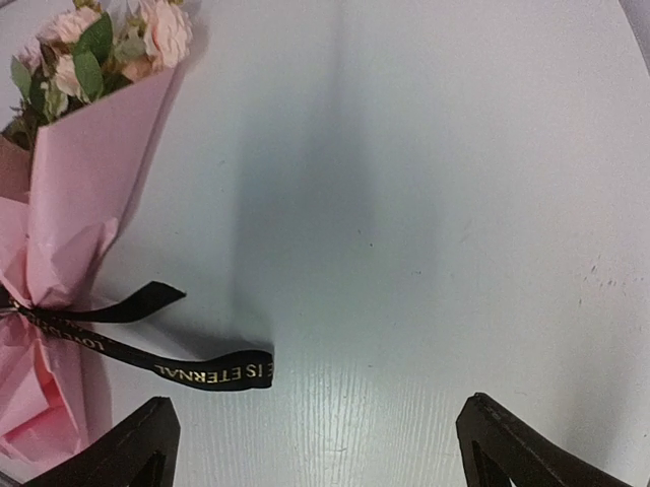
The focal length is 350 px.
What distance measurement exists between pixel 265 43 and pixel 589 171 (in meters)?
0.313

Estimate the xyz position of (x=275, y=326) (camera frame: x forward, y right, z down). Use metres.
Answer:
(0.248, -0.030, 0.060)

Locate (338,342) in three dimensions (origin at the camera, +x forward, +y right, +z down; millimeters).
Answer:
(245, 15, 71)

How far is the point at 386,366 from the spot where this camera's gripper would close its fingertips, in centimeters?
16.0

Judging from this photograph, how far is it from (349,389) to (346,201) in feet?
0.454

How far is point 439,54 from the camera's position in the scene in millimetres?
263

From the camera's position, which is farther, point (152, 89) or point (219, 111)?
point (219, 111)

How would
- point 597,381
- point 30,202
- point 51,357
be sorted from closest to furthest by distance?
point 30,202 < point 51,357 < point 597,381

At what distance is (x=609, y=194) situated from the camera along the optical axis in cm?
24.4

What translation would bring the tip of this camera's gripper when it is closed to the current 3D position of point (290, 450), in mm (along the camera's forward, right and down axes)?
(145, -23, 109)

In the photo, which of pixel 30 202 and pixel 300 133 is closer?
pixel 30 202

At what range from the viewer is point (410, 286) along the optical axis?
0.246m

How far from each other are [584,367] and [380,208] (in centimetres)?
23.2

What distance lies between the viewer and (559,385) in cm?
23.2

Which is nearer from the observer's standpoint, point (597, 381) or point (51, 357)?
point (51, 357)

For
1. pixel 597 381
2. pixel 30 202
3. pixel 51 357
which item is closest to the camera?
pixel 30 202

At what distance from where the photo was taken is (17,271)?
0.192 meters

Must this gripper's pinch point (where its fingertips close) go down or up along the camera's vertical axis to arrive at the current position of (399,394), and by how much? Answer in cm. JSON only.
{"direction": "down", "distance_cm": 6.0}

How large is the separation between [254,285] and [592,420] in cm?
33.0

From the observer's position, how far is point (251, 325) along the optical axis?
249 mm

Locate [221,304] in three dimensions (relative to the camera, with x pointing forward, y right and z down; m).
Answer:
(0.251, -0.071, 0.045)

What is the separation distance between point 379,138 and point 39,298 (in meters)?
0.290

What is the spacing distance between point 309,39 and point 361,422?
31.6 centimetres

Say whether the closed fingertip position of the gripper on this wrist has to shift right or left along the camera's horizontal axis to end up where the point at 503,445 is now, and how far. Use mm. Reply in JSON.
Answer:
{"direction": "right", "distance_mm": 46}

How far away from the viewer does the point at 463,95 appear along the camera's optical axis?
0.258 metres

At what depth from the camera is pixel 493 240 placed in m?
0.246

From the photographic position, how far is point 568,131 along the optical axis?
0.251 m
